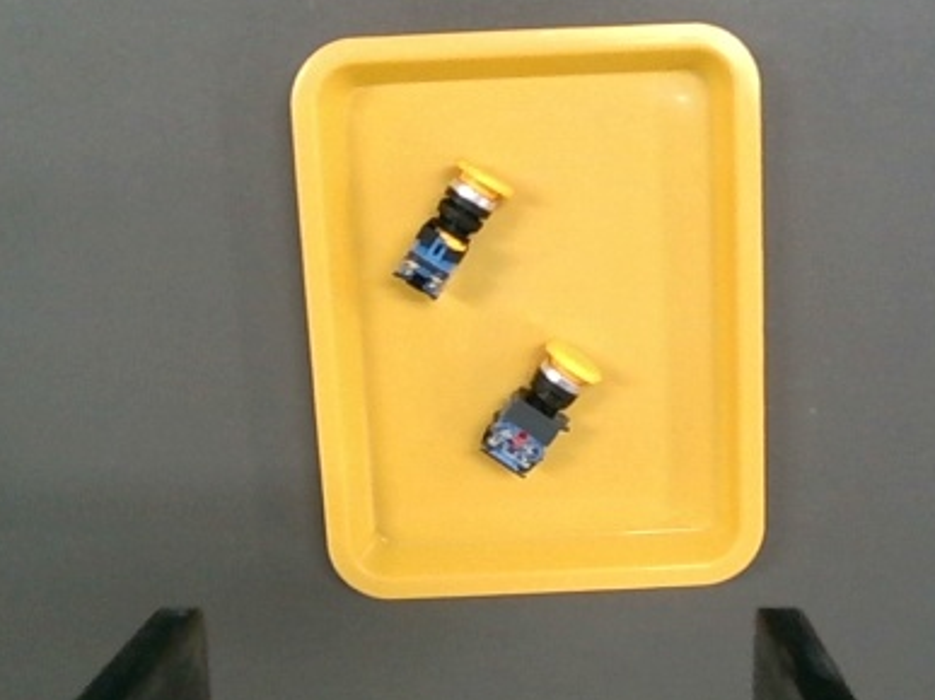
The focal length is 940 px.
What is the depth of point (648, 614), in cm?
59.9
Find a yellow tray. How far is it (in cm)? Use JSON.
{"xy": [622, 254], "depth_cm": 56.4}
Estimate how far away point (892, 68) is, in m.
0.55
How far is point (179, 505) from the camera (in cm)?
58.9
